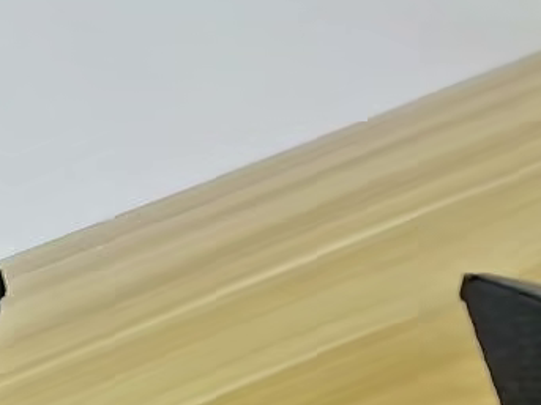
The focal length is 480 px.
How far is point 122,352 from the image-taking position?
310mm

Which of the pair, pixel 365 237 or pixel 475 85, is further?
pixel 475 85

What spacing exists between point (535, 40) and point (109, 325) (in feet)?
2.218

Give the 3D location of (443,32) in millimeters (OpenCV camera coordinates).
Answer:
(226, -223, 667)

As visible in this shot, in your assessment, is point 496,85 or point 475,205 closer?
point 475,205

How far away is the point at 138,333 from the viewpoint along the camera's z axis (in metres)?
0.328

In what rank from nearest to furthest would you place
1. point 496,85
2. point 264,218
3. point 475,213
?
point 475,213 → point 264,218 → point 496,85

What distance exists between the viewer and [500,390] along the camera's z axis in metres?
0.087

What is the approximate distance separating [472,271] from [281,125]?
407mm

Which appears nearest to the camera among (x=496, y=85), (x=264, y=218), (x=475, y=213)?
(x=475, y=213)

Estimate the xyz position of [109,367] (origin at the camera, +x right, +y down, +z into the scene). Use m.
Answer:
(-0.105, 0.108, 0.297)

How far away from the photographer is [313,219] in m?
0.425

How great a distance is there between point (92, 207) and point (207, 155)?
16.7 centimetres

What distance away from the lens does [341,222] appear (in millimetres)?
400

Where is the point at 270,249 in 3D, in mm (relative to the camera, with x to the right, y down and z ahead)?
(0, 39, 391)

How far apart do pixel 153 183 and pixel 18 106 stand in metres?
0.187

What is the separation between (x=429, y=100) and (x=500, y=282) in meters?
0.630

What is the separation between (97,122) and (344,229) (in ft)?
1.199

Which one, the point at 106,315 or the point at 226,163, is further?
the point at 226,163

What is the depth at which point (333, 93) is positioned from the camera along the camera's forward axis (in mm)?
656

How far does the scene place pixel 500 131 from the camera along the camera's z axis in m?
0.478

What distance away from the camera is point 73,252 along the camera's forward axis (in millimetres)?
546

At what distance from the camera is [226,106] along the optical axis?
0.626 metres
